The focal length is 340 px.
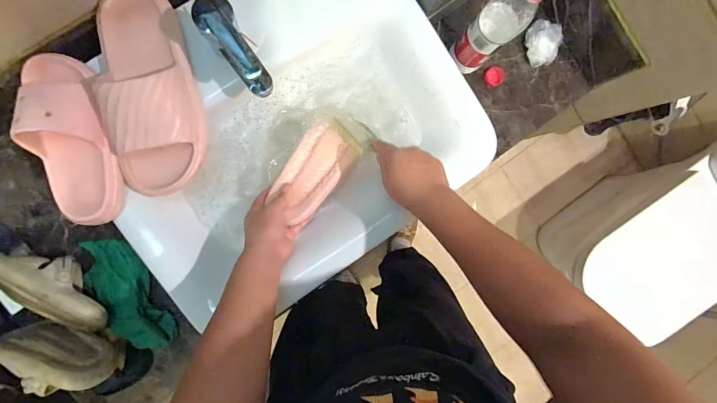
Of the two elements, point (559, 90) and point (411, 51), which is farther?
point (559, 90)

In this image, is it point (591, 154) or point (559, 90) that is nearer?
point (559, 90)

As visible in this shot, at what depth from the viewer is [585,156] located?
53.82 inches

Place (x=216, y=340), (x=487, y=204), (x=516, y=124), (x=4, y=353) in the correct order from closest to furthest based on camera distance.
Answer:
(x=216, y=340)
(x=4, y=353)
(x=516, y=124)
(x=487, y=204)

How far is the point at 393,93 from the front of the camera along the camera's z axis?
561 mm

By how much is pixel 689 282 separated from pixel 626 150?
58.4 cm

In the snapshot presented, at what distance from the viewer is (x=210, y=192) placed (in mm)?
548

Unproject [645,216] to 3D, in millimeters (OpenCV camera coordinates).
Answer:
(798, 41, 951)

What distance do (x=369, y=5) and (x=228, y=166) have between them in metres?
0.335

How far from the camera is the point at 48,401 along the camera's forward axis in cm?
51.4

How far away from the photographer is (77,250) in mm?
564

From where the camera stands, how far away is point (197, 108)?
0.465 meters

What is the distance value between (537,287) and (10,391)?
2.306 feet

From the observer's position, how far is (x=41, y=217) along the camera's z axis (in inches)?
21.87

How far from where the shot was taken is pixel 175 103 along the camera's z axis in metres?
0.430

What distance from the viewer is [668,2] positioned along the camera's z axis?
0.498 metres

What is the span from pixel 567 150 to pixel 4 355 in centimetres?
160.6

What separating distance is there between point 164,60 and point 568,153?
1.394 meters

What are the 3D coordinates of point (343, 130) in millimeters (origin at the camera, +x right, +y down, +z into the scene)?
(-26, -119, 571)

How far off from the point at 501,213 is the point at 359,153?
92.0cm

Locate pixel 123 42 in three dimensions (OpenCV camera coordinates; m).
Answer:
(-0.308, -0.208, 0.447)

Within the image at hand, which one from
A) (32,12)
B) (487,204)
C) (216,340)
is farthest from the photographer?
(487,204)
